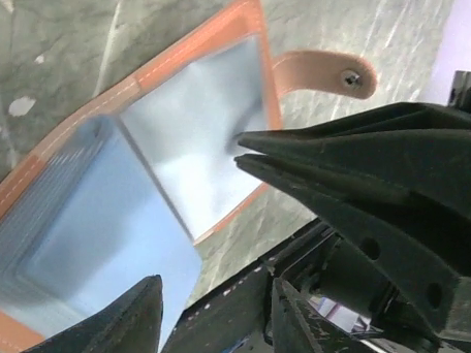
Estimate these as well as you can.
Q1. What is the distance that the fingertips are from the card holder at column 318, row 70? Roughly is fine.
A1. about 117 mm

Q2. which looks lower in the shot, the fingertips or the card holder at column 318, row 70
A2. the fingertips

